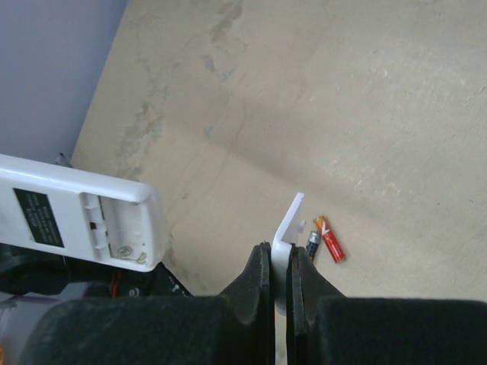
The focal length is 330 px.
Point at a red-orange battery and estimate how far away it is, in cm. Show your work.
Location: (329, 237)
Edge pixels: (318, 217), (341, 260)
Size in pixels = sqrt((341 - 318)^2 + (260 - 217)^2) = 49 px
Real size ≈ 4.2 cm
Distance = focal length * real size / size in pixels = 330 * 4.2 / 49 = 28.3 cm
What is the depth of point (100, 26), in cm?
58.5
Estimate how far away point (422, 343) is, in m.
0.030
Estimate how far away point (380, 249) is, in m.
0.270
